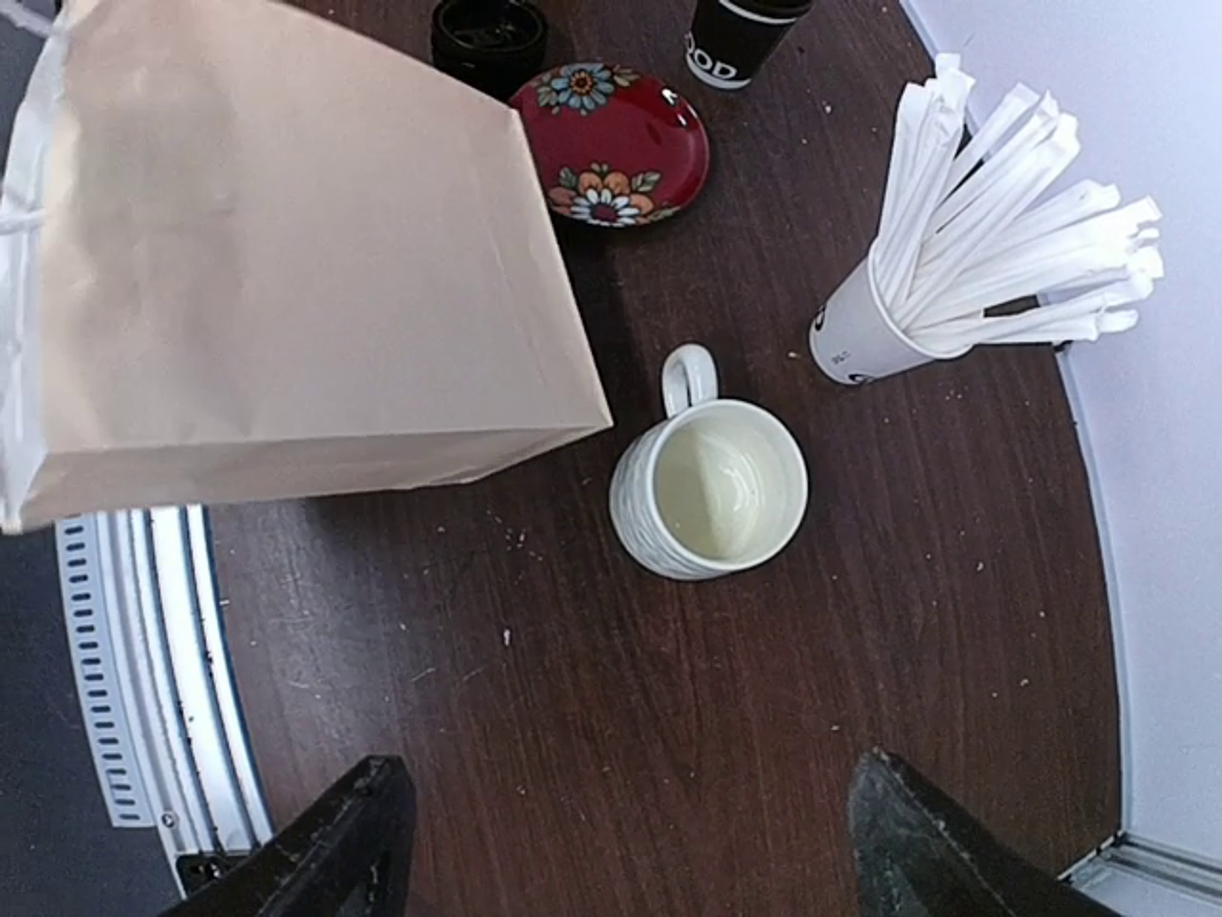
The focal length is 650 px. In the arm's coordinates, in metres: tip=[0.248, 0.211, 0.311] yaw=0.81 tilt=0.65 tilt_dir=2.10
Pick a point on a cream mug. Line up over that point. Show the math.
Cream mug: at (711, 486)
Spot straight below the gripper: (527, 644)
Error right in the picture ≈ 0.116 m
Error up in the picture ≈ 0.098 m
Picture right, in the arm's axes = (cos(yaw), sin(yaw)) = (cos(0.81), sin(0.81)) = (0.689, 0.724)
Picture up, in the arm's axes = (-sin(yaw), cos(yaw)) = (-0.724, 0.689)
Move = error right × picture right + error up × picture up = 0.116 × (0.689, 0.724) + 0.098 × (-0.724, 0.689) = (0.009, 0.152) m
Target = tip + move = (0.248, 0.211) + (0.009, 0.152) = (0.257, 0.363) m
Distance to move = √(0.009² + 0.152²) = 0.152 m
Lined up to begin with (within 0.02 m)? 0.152 ≥ 0.02, so no
